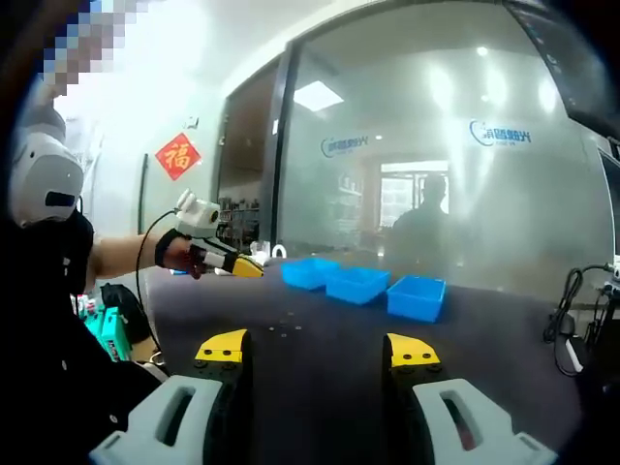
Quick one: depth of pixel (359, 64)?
72.0 cm.
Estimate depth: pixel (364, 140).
75.6 cm.
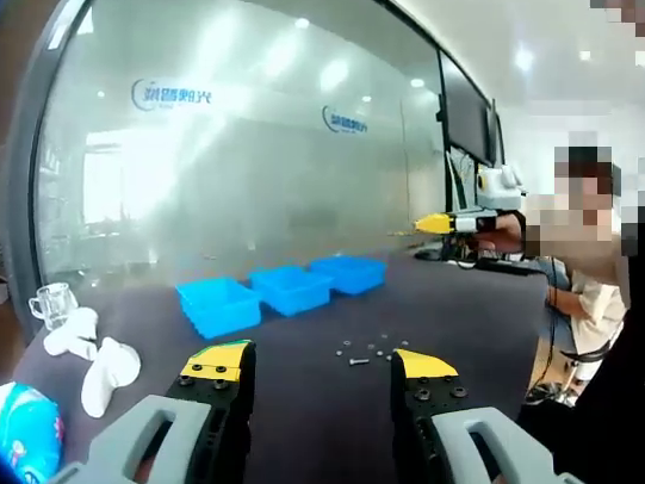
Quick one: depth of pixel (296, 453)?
15.7 cm.
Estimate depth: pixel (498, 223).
32.3 cm.
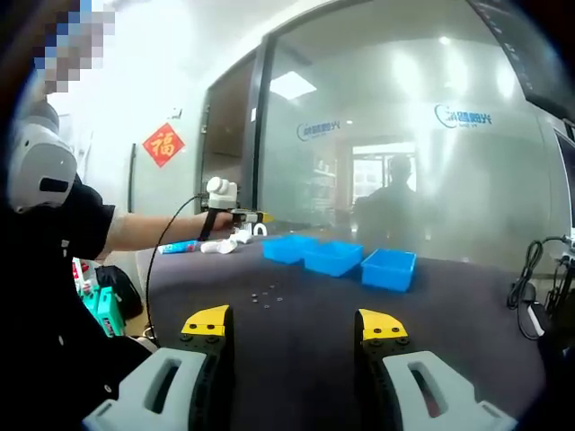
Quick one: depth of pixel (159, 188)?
140.9 cm.
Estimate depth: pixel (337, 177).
77.4 cm.
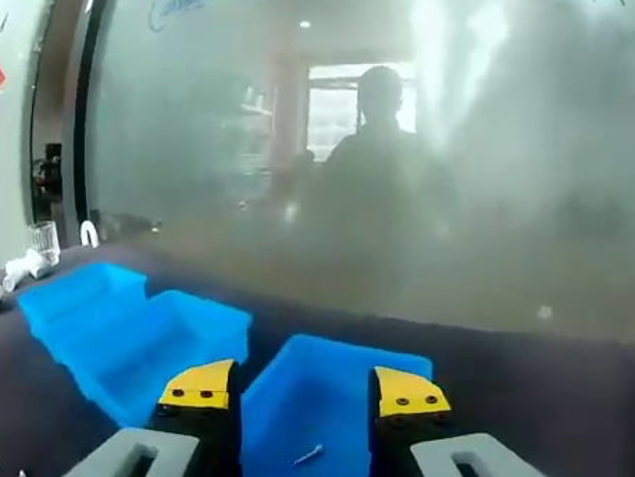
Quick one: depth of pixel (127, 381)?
21.4 cm.
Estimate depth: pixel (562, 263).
29.0 cm.
